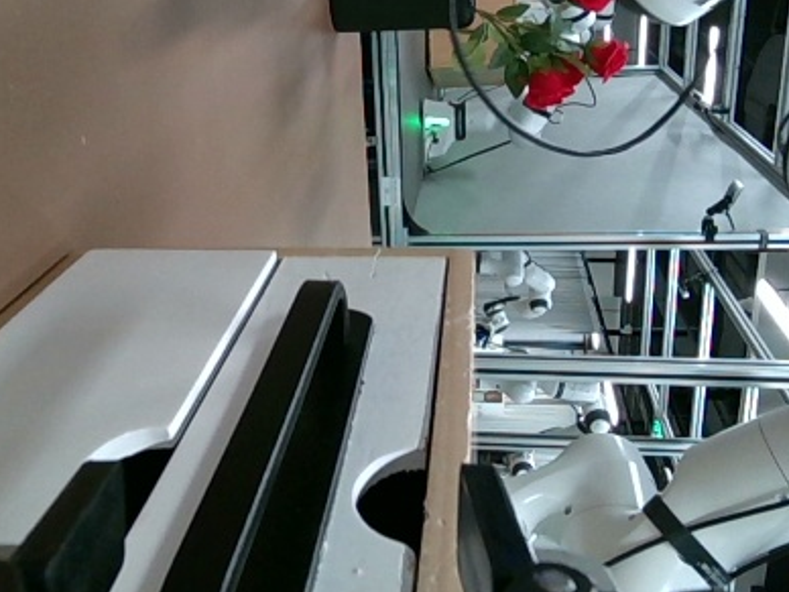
The gripper's remaining advance to be level with the handle near (275, 454) is 52 millimeters.
To be in line with the handle near (275, 454), the fingertips should slide 8 millimeters to the left.
